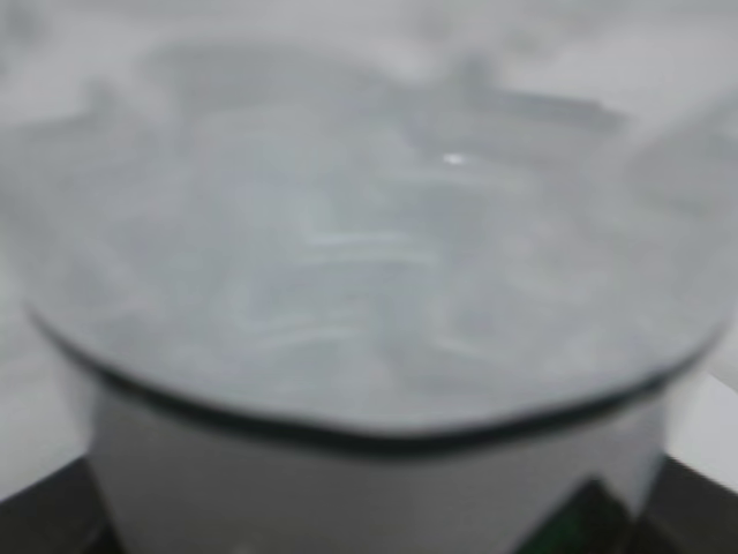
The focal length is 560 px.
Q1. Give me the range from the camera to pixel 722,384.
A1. 40.2 centimetres

